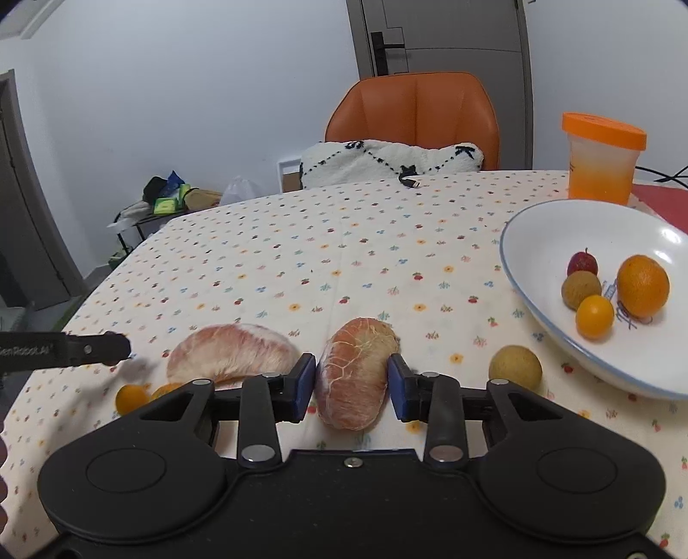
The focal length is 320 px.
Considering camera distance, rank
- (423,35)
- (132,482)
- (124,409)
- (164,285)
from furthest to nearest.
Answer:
(423,35) > (164,285) > (124,409) > (132,482)

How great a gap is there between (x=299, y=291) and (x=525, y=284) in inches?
6.23

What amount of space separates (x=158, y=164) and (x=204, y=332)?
1877 millimetres

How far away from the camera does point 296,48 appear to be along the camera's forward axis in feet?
3.981

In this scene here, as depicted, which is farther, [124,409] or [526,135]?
[526,135]

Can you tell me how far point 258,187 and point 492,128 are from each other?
119.0cm

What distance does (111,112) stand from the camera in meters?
1.326

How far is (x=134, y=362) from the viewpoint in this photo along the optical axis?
0.653ft

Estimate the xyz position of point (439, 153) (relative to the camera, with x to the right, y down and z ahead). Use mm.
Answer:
(201, -306, 691)

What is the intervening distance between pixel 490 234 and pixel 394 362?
0.630 ft

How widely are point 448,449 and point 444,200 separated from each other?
32.0 centimetres

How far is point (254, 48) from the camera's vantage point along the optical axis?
1.205 m

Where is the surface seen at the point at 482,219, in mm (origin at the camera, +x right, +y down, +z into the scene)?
(124, -62, 290)

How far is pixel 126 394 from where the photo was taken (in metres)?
0.149

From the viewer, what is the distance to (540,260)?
19.7 cm

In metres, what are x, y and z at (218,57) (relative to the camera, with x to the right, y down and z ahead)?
(-0.681, -1.143, 1.221)

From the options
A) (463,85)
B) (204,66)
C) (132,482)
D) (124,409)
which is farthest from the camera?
(204,66)

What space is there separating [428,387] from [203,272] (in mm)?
265

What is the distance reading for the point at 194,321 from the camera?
229 millimetres

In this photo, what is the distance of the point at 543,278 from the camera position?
0.618ft

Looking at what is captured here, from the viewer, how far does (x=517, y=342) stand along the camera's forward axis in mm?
166

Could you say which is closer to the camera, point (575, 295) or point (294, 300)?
point (575, 295)

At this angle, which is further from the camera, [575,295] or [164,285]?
[164,285]
